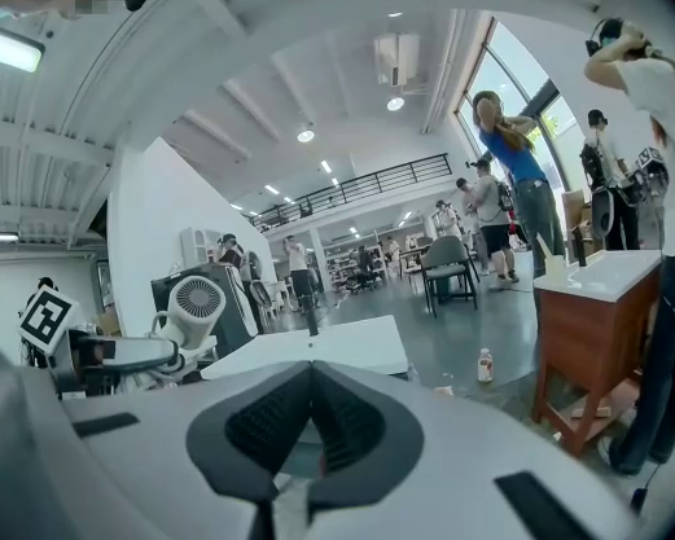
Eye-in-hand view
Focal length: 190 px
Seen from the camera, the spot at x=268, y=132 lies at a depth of five hundred seventy-seven centimetres.
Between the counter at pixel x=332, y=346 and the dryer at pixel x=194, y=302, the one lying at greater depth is the counter.
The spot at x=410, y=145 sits six hundred six centimetres from the camera.
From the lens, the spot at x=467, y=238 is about two hundred seventy-six centimetres away.
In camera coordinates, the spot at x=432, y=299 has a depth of one hundred ninety-nine centimetres.
